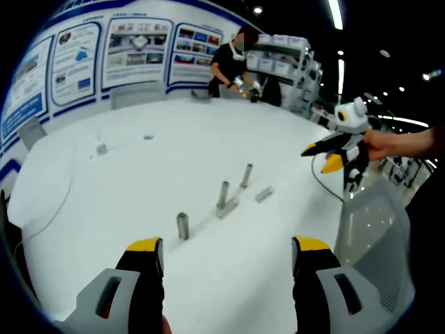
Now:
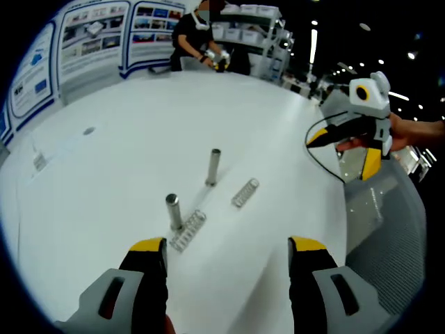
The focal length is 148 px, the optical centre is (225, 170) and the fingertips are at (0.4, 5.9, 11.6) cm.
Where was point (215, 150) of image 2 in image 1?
[248, 165]
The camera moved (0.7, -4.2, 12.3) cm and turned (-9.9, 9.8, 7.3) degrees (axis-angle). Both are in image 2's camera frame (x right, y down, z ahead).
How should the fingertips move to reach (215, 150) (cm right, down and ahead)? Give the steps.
In image 1: (248, 165)
Lens distortion: too large to triangulate
Estimated depth ≈ 17.3 cm
Right of the camera = (x - centre x) * depth / focal length = (215 - 225) * 17.3 / 148 = -1.2 cm
Down from the camera = (y - centre y) * depth / focal length = (150 - 170) * 17.3 / 148 = -2.3 cm
Offset = (right, down, depth) - fingertips = (-1.2, -2.3, 17.3) - (0.4, 5.9, 11.6) = (-1.6, -8.2, 5.7) cm
If I closed now, would that point be between the fingertips? no
